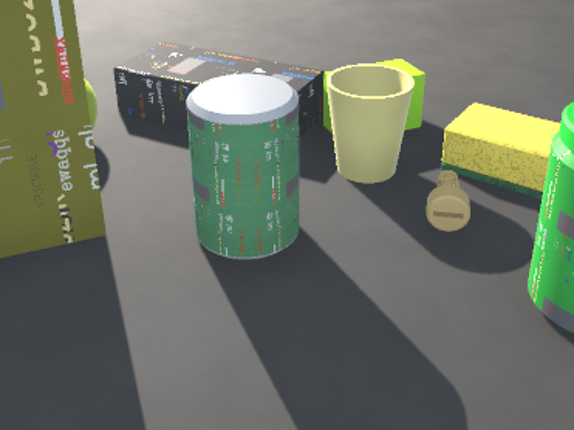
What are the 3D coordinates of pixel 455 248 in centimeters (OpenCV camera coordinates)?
(11.7, 2.1, 52.5)

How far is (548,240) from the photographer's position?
438mm

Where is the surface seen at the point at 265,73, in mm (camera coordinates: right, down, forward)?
(-20, -130, 670)

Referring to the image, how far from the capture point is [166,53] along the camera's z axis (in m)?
0.715

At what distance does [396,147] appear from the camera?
0.588 meters

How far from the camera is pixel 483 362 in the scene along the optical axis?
1.426ft

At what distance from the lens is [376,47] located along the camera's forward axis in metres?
0.855

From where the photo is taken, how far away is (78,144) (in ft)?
1.622

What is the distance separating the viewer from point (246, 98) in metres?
0.475

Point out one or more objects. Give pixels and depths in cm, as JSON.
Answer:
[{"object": "bolt", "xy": [447, 204], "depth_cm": 52.7}, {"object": "sponge", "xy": [500, 149], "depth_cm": 57.4}, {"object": "cup", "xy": [369, 119], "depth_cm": 55.8}]

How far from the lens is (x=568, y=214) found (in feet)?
1.362
